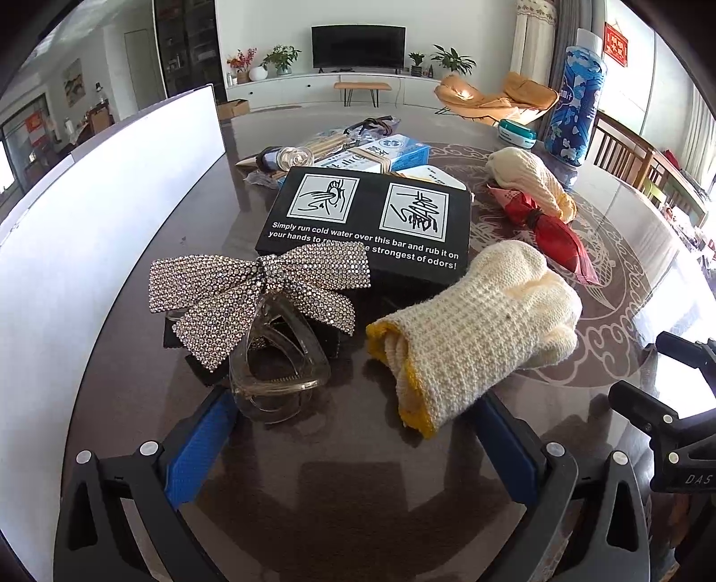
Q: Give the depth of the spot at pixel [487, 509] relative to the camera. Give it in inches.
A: 3.3 in
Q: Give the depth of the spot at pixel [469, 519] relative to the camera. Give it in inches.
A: 3.2 in
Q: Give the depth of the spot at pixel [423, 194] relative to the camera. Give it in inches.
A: 5.0 in
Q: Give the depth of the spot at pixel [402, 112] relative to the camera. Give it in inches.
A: 16.1 in
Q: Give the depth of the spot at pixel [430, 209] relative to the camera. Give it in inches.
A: 4.8 in
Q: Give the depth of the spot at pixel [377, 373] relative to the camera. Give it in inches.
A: 4.9 in
